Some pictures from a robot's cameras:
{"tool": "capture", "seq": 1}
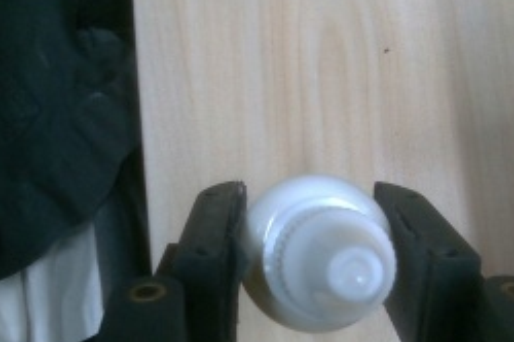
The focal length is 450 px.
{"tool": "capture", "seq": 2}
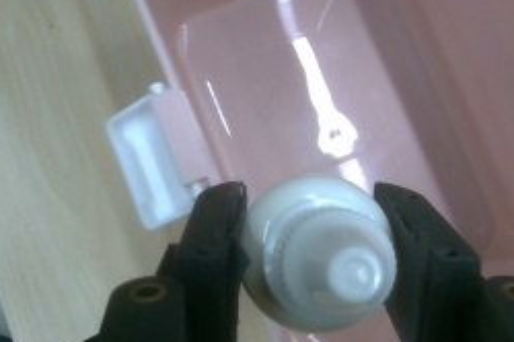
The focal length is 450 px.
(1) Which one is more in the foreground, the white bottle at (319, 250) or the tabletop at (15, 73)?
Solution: the white bottle
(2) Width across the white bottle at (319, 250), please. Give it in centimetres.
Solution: 2.7cm
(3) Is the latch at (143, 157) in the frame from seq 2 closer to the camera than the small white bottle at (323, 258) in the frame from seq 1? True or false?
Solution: false
